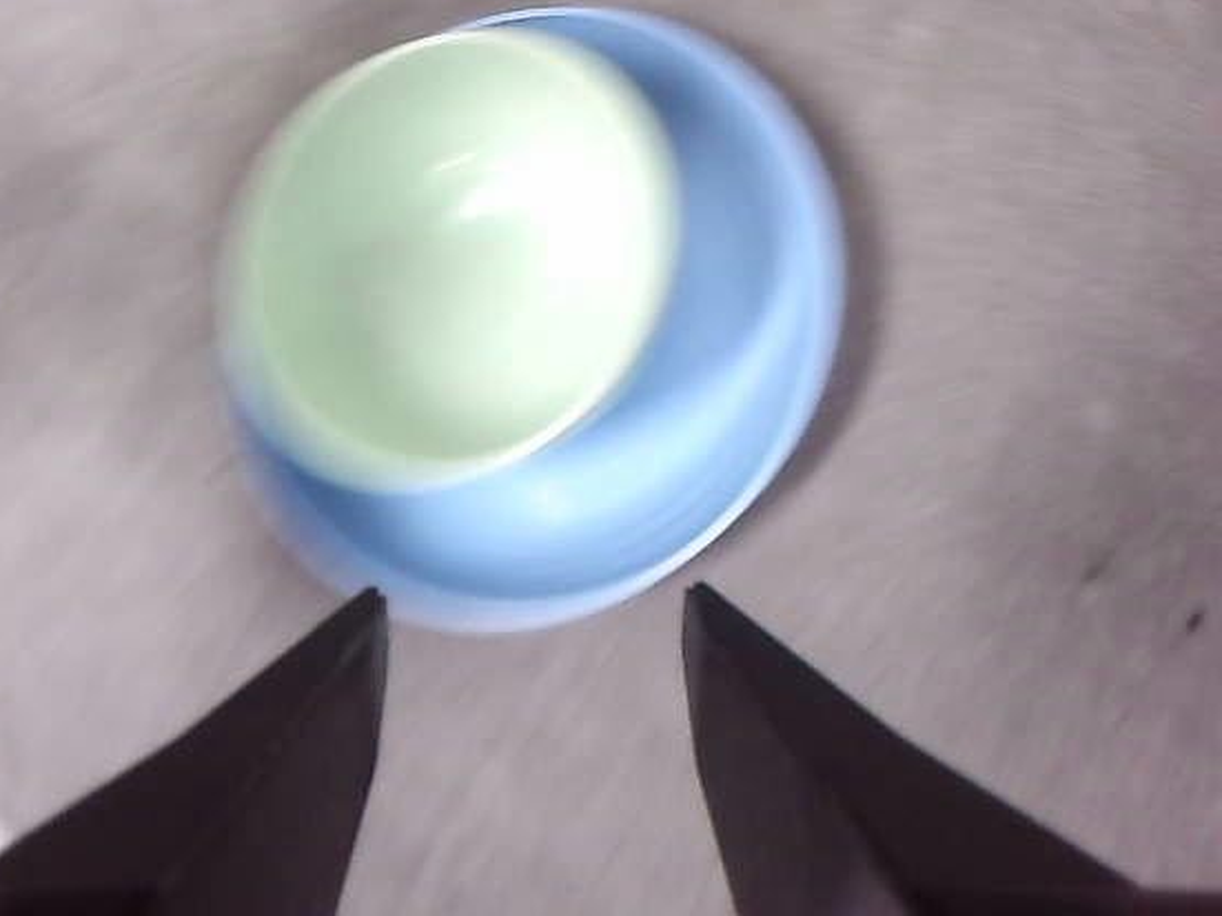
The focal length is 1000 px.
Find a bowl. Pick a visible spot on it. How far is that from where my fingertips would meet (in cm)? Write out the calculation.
Where the fingertips would meet: pixel (538, 620), depth ≈ 12.3 cm
Bowl: pixel (451, 251), depth ≈ 34.5 cm
Ahead = object depth − fingertip depth = 34.5 − 12.3 = 22.2 cm
Right of the fingertips ≈ -2.8 cm
Down from the fingertips ≈ -7.4 cm
Total distance = √(ahead² + right² + down²) = √(22.2² + (-2.8)² + (-7.4)²) = 23.6 cm
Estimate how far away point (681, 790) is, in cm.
27.9
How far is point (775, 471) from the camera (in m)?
0.281
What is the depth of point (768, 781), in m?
0.090
